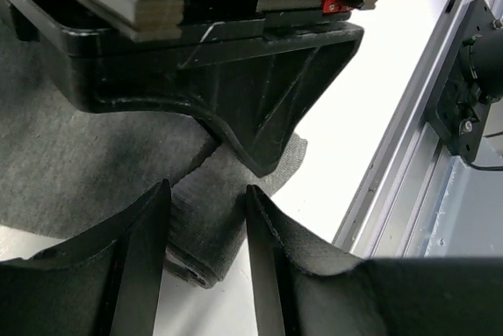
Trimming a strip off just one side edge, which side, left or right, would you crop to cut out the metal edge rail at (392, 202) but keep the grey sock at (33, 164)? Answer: right
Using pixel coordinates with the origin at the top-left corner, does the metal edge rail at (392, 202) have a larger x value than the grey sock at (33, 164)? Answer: yes
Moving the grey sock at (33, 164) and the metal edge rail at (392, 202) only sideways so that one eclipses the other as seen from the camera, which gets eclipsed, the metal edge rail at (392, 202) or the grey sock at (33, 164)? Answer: the metal edge rail
